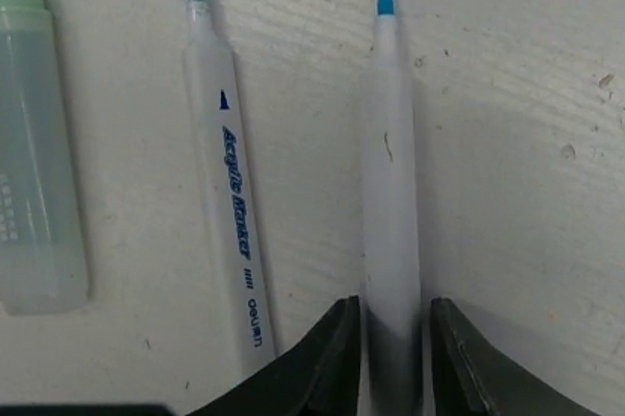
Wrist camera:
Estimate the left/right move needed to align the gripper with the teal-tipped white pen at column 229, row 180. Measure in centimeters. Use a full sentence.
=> Measured sideways from the fingers, the position of the teal-tipped white pen at column 229, row 180 is 4.1 centimeters left.
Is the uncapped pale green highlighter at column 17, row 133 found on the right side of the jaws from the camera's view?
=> no
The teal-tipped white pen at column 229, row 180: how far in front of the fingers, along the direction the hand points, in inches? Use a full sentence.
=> The axial distance from the jaws to the teal-tipped white pen at column 229, row 180 is 0.8 inches.
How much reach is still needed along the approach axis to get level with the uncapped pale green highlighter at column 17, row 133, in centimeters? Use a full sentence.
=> Looking down the gripper's axis, the fingertips are behind the uncapped pale green highlighter at column 17, row 133 by 3.0 centimeters.
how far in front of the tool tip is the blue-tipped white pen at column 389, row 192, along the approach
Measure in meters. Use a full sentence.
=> The gripper's remaining advance to be level with the blue-tipped white pen at column 389, row 192 is 0.013 meters.
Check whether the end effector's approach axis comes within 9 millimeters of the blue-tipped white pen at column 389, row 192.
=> no
